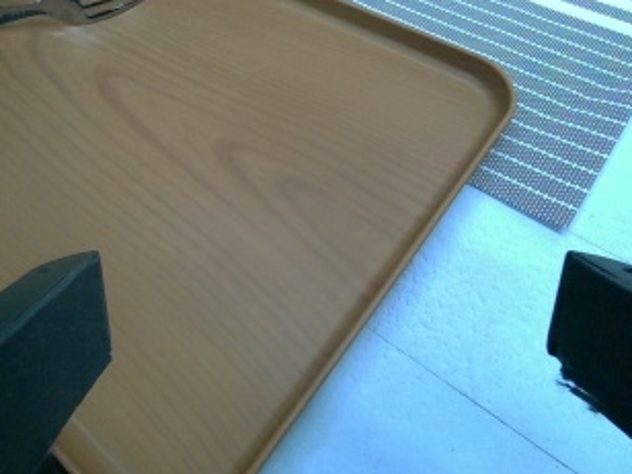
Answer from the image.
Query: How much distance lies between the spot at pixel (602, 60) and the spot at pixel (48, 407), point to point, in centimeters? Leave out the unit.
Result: 30.9
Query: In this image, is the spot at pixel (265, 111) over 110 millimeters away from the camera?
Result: yes
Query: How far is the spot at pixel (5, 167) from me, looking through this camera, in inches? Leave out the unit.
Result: 8.8
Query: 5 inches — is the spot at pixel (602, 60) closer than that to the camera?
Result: no
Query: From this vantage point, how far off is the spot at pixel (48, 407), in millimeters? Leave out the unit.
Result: 67
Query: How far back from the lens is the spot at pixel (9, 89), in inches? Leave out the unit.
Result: 9.9
